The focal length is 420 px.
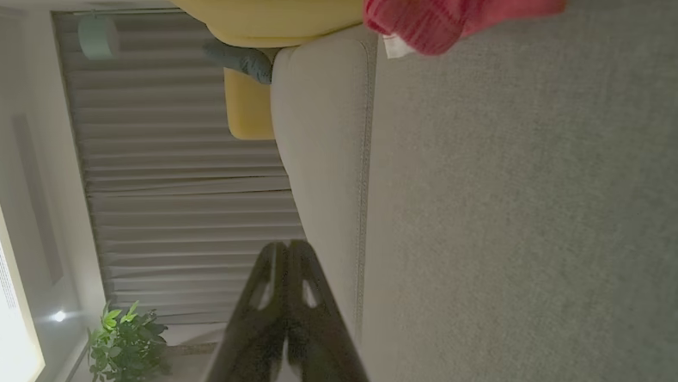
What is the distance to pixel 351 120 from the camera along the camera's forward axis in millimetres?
652

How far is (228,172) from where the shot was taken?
12.776 feet

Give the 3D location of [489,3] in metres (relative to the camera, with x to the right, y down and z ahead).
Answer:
(0.049, -0.062, 0.151)

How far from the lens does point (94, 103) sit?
3.513 m

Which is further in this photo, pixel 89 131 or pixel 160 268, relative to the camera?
pixel 160 268

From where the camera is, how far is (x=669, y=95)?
12.7 centimetres

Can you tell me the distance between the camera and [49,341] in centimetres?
337.0

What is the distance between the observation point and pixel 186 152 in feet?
12.369

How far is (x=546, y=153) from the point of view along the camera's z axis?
0.172 metres

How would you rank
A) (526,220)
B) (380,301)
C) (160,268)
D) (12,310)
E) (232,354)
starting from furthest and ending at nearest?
1. (160,268)
2. (12,310)
3. (380,301)
4. (526,220)
5. (232,354)

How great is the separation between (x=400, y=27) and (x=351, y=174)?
1.655 feet

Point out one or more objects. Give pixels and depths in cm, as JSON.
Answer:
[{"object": "potted plant", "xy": [127, 350], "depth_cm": 323.9}]

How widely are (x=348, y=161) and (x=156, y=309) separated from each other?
13.644 feet

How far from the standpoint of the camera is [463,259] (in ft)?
0.750

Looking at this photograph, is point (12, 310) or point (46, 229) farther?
point (46, 229)

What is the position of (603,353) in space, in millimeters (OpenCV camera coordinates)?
(88, 54, 148)

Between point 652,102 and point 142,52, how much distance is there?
3934 mm

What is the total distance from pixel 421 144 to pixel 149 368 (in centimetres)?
377.1
